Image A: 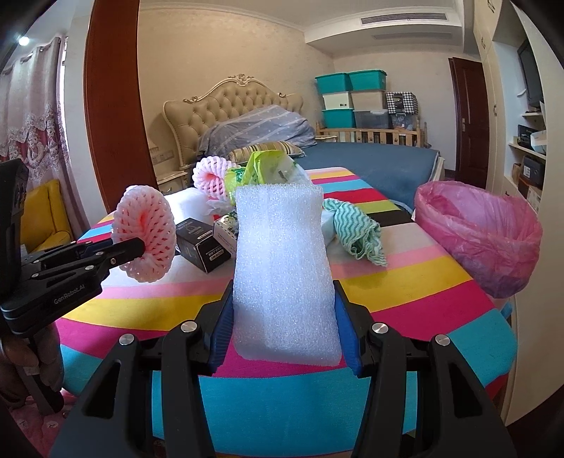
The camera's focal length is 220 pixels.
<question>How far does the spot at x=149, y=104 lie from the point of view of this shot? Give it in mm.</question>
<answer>1523</answer>
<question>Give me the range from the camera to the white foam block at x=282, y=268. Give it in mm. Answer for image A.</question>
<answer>120</answer>
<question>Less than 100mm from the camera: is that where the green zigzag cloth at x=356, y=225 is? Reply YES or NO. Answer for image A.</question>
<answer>NO</answer>
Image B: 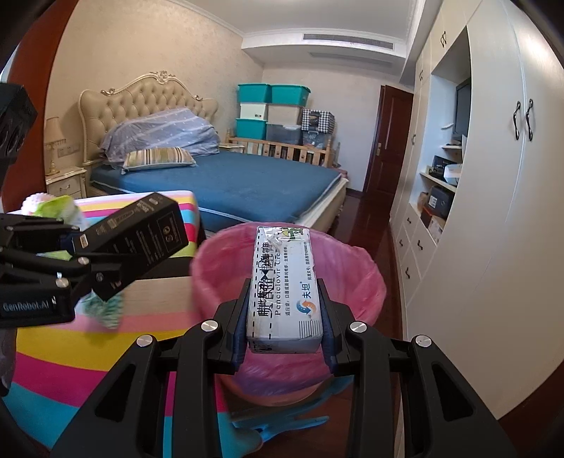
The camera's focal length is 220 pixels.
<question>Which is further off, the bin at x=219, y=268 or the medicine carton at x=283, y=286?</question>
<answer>bin</answer>
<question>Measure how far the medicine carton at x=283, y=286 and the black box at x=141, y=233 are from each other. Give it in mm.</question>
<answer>106</answer>
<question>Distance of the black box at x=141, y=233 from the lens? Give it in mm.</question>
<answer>129</answer>
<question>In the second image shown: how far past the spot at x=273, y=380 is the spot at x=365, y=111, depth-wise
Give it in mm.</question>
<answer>3100</answer>
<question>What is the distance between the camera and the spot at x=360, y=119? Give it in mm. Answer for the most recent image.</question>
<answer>3333</answer>
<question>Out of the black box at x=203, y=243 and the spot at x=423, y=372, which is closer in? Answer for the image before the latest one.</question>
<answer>spot at x=423, y=372</answer>
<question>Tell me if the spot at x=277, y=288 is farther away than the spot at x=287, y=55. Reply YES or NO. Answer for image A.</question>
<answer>NO</answer>
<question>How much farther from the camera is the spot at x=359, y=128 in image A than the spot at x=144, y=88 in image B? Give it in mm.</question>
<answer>1443</answer>
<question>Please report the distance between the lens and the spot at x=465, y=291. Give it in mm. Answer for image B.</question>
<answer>513</answer>
